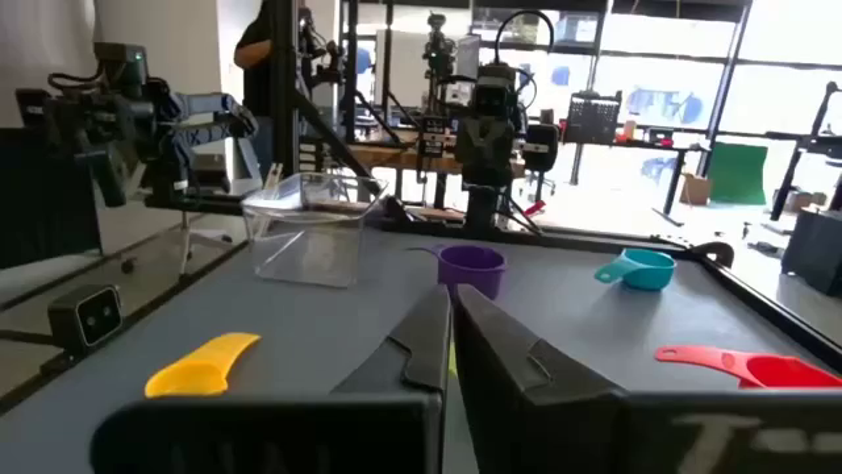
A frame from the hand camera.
Prompt: From the camera's view, to reach the light blue cup, which way must the yellow handle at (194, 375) travel horizontally?
Response: right

Prompt: For the light blue cup to reach the yellow handle, which vertical direction in the image does it need to move?
Response: down

Prompt: Is the light blue cup at a smaller or larger distance from the camera than the yellow handle? Say closer or farther.
Response: farther

